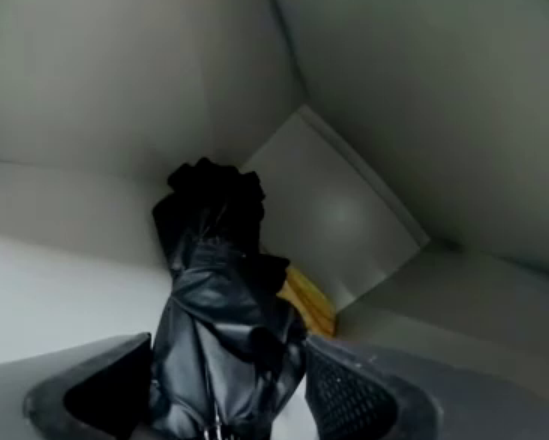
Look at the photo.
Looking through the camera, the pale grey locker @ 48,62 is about 0.070 m away.
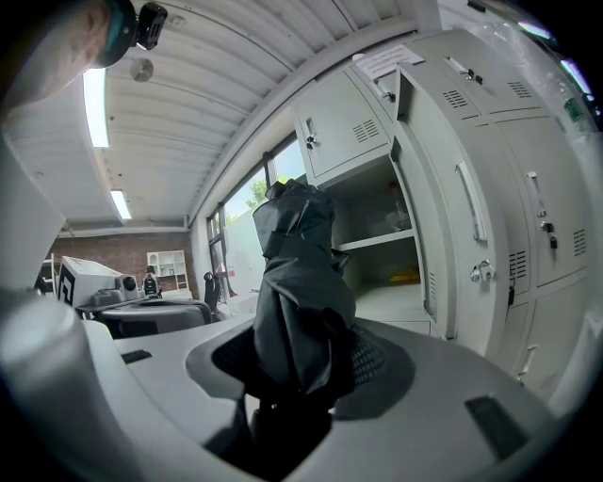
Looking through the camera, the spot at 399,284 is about 0.508 m away.
